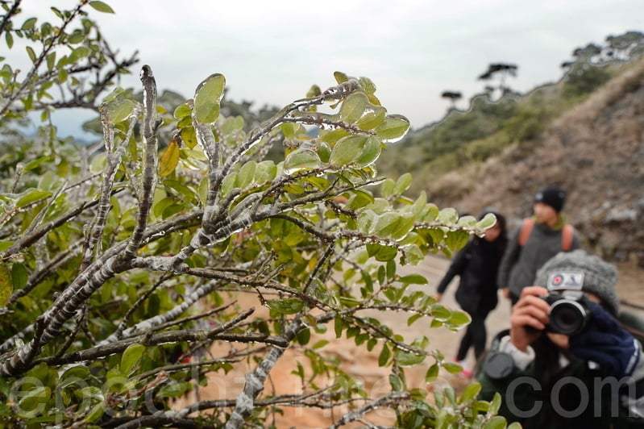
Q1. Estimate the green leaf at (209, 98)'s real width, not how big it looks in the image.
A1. 0.019 metres

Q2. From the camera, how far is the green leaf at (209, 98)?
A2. 0.535 metres

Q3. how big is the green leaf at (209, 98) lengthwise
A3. 0.038 metres

